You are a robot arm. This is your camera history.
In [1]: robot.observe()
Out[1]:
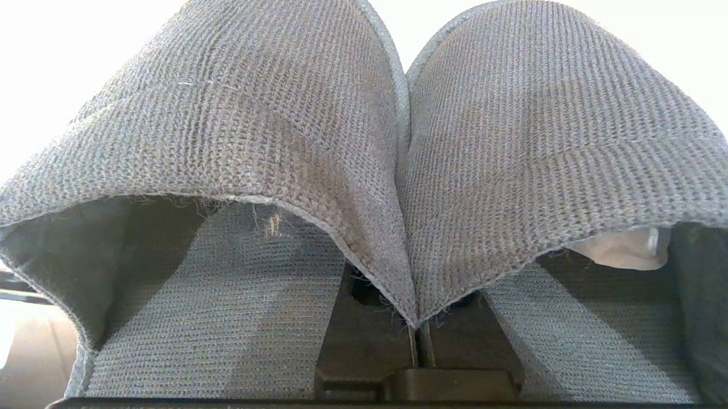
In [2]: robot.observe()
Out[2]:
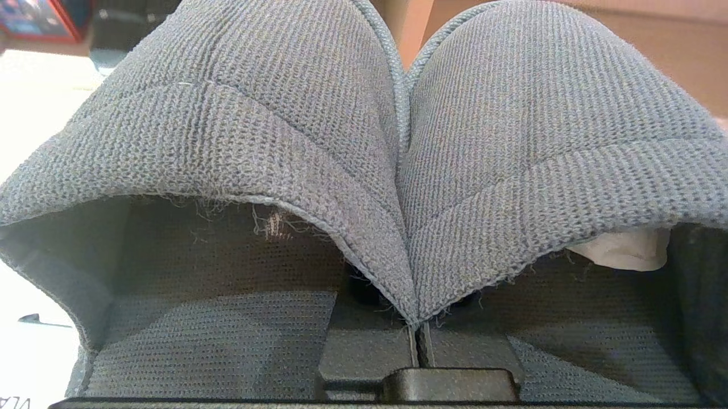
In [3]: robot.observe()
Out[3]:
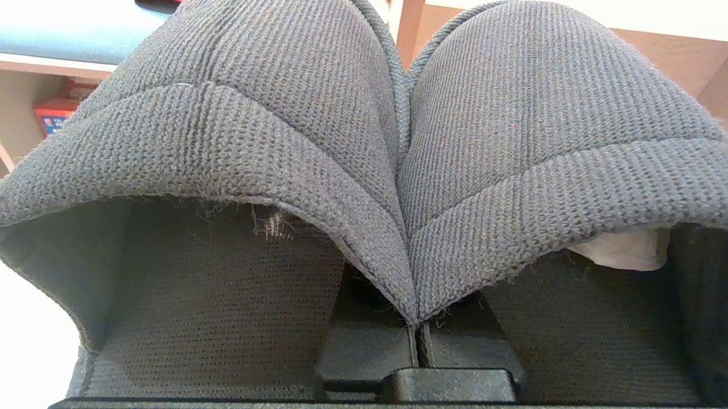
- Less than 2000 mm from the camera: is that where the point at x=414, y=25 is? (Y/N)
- Y
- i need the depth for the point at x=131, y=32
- 653 mm
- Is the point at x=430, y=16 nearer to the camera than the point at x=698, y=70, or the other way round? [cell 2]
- the point at x=430, y=16
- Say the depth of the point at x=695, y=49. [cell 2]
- 975 mm
